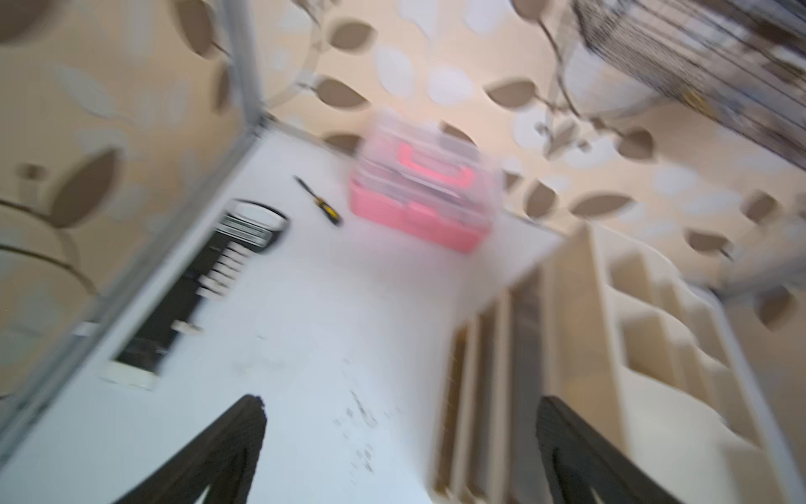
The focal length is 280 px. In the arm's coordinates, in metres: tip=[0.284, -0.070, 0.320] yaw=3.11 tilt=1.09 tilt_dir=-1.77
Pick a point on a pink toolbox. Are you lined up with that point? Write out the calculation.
Pink toolbox: pixel (418, 197)
Where the gripper would land if it went straight down: (327, 442)
Error right in the image ≈ 0.097 m
Error up in the image ≈ 0.322 m
Image right, in the arm's axes = (cos(yaw), sin(yaw)) = (cos(3.11), sin(3.11)) = (-1.000, 0.032)
Image up, in the arm's axes = (-sin(yaw), cos(yaw)) = (-0.032, -1.000)
Move = error right × image right + error up × image up = 0.097 × (-1.000, 0.032) + 0.322 × (-0.032, -1.000) = (-0.107, -0.319) m
New position = tip + move = (0.284, -0.070) + (-0.107, -0.319) = (0.177, -0.389) m
Length of the move = √((-0.107)² + (-0.319)²) = 0.336 m
Lined up (within 0.02 m)? 0.336 ≥ 0.02, so no
